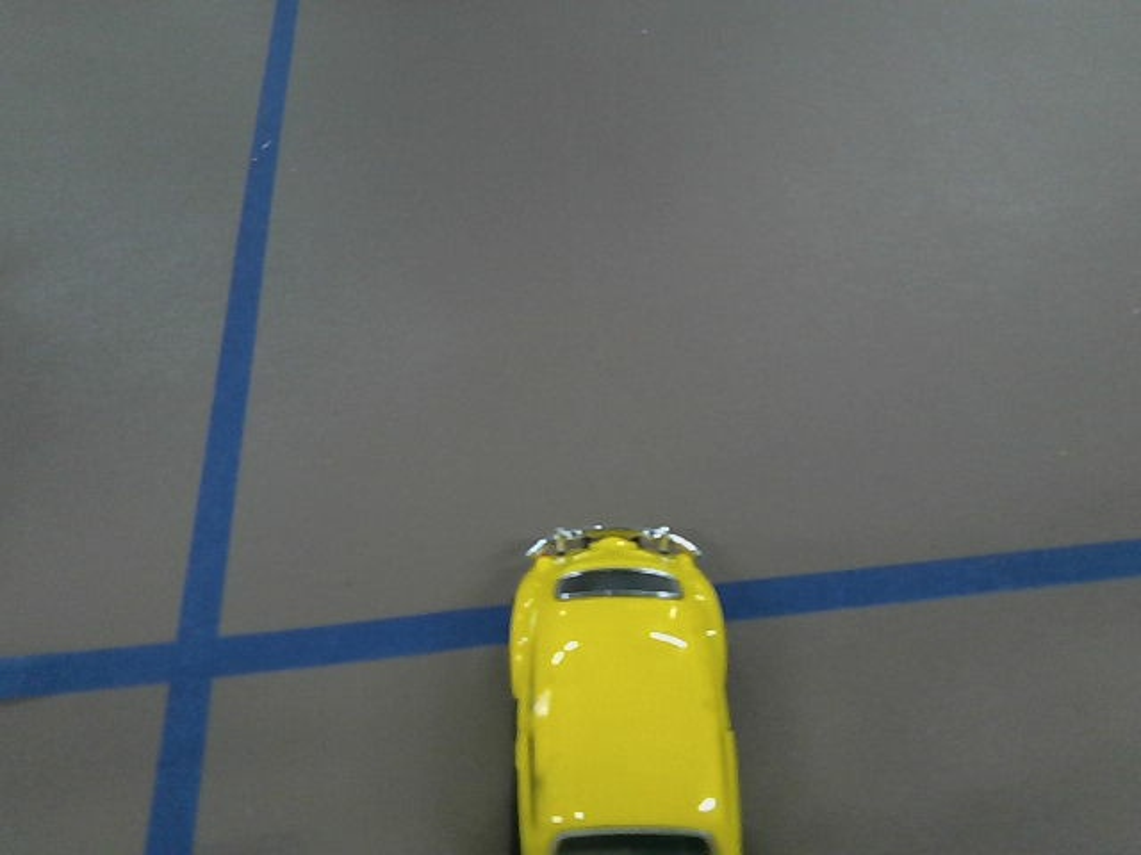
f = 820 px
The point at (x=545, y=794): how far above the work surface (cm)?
~2.8 centimeters
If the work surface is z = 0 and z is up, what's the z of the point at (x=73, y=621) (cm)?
~0.0 centimeters
